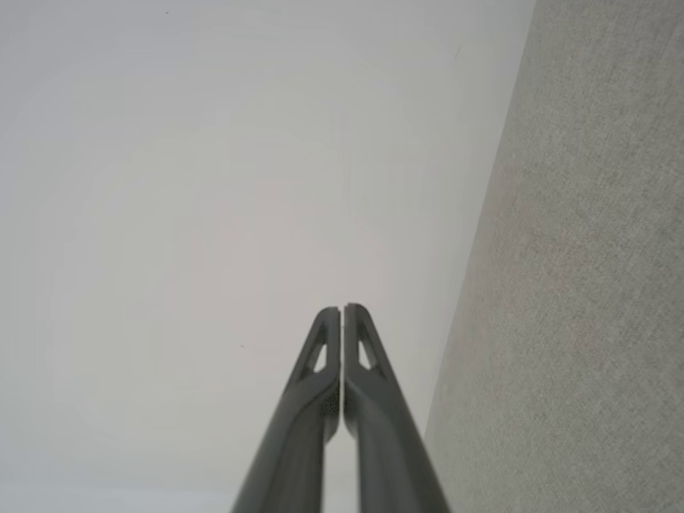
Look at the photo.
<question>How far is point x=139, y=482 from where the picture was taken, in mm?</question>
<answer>876 millimetres or so.</answer>
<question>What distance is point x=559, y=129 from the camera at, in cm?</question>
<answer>That's 25.1 centimetres.</answer>
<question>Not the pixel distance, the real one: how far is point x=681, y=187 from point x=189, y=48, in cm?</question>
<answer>Approximately 51.4 centimetres.</answer>
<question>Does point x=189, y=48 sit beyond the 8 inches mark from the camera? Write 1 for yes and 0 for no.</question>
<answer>1</answer>
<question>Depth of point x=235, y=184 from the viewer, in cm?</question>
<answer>57.4 centimetres.</answer>
